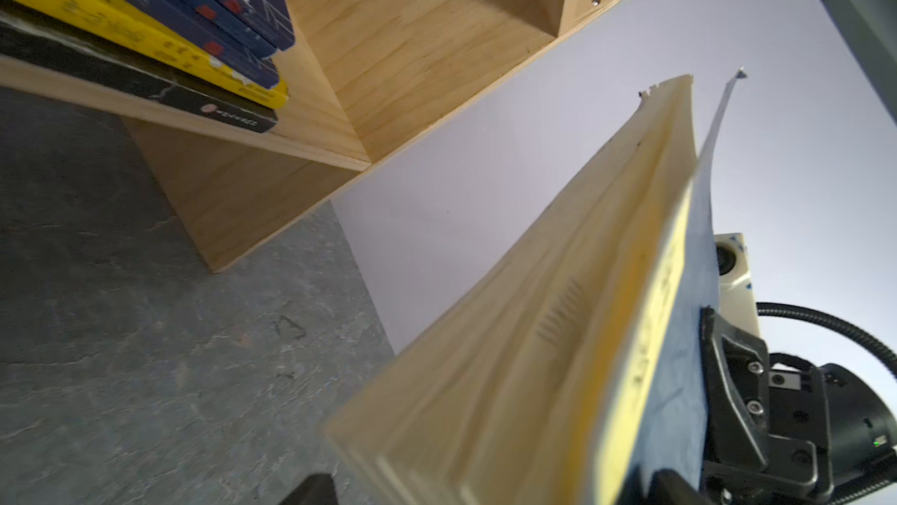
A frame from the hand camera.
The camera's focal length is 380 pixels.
**Question:** Does the yellow book @ (94, 11) come before or after the image centre in a right-to-left scan? Answer in JSON.
**Answer:** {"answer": "after"}

**Question:** If this photo were flipped horizontally, would the yellow book @ (94, 11) appear on the right or left side of the gripper? Answer in JSON.
**Answer:** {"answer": "right"}

